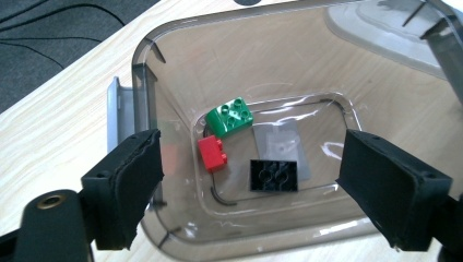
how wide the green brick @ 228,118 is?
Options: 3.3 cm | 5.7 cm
3.3 cm
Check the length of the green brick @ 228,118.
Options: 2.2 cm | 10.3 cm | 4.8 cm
4.8 cm
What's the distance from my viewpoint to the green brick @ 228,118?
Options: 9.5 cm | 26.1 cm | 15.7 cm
26.1 cm
